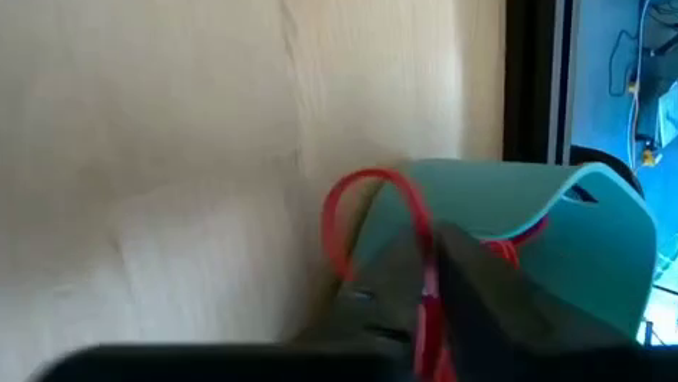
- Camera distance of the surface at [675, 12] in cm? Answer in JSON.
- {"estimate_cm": 227.8}
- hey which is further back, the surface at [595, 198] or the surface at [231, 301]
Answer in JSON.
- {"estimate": "surface at [595, 198]"}
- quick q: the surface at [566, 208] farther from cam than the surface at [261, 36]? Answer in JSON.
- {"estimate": true}
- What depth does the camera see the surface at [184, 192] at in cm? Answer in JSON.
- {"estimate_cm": 12.1}
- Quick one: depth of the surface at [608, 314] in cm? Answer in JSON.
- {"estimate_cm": 17.7}
